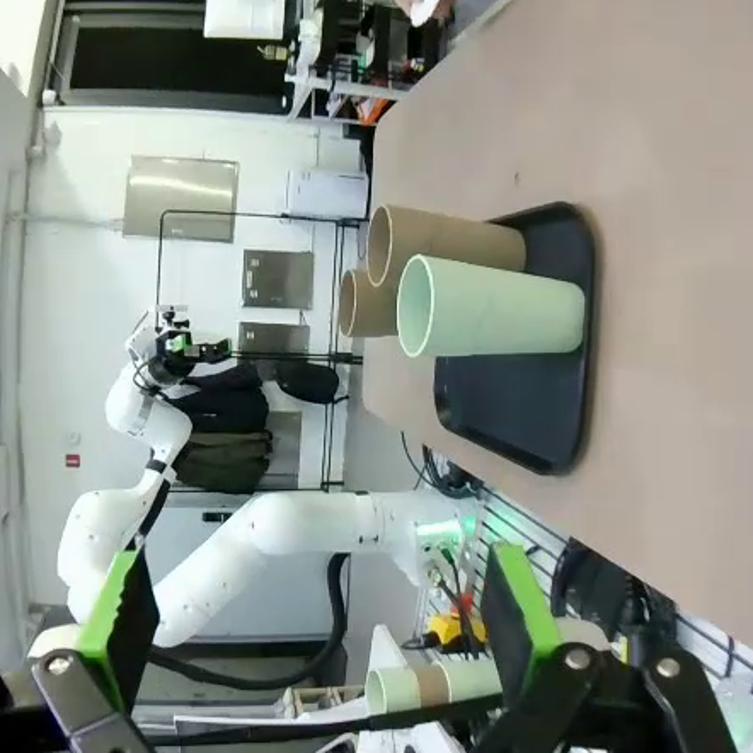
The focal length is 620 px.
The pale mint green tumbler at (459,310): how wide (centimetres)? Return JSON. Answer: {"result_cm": 7.2}
